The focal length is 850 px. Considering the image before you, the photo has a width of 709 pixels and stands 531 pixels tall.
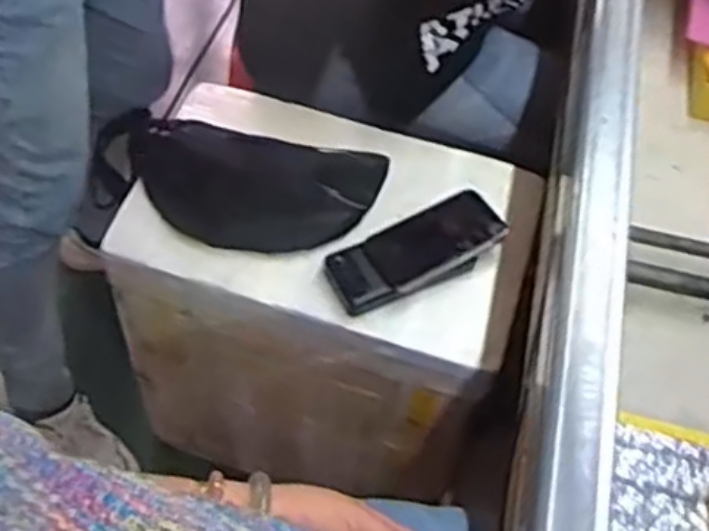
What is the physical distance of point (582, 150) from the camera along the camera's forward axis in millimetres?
772

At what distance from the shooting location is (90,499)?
0.964 ft

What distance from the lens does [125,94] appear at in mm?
1164

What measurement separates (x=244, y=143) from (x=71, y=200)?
0.226 m

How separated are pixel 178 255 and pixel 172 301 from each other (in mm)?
63

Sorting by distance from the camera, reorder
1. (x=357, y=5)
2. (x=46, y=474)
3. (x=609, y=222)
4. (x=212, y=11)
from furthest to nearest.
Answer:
1. (x=212, y=11)
2. (x=357, y=5)
3. (x=609, y=222)
4. (x=46, y=474)

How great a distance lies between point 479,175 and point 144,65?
0.486 m

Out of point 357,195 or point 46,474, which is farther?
point 357,195

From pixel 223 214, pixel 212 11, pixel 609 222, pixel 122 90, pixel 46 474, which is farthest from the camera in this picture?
pixel 212 11

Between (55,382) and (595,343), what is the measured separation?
814mm

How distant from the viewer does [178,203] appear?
0.925m

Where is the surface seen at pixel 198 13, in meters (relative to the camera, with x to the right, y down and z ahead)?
(-0.382, -0.619, 2.080)

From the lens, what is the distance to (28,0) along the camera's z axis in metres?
0.776

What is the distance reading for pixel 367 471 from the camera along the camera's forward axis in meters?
1.184

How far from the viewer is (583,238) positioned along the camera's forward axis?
0.709 m

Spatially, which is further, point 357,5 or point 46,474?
point 357,5

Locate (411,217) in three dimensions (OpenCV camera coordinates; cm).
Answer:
(6.2, -5.2, 92.9)

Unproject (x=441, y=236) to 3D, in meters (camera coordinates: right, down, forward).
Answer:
(0.093, -0.031, 0.920)

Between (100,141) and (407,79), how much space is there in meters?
0.390

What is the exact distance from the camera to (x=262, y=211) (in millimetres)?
915

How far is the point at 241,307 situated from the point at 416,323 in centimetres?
19.4

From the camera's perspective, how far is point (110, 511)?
11.58 inches

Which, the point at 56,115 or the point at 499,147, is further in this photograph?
the point at 499,147
